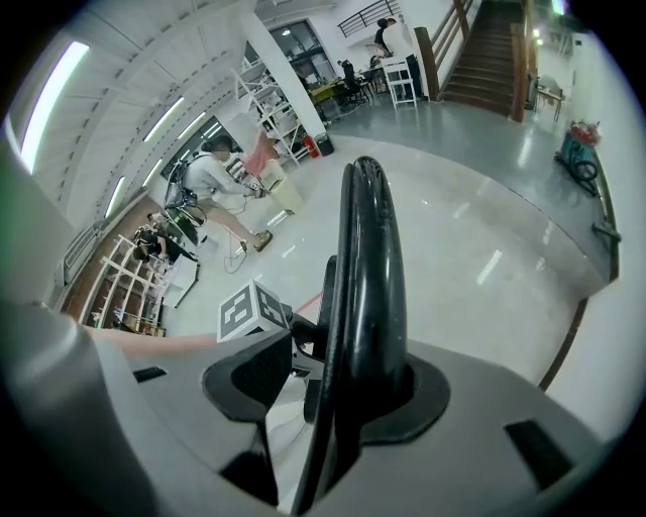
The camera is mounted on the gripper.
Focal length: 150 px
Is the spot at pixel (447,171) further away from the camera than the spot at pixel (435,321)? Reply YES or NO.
YES.

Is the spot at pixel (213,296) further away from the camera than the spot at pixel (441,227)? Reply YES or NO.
YES.

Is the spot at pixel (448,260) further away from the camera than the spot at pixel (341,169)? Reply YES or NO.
NO.

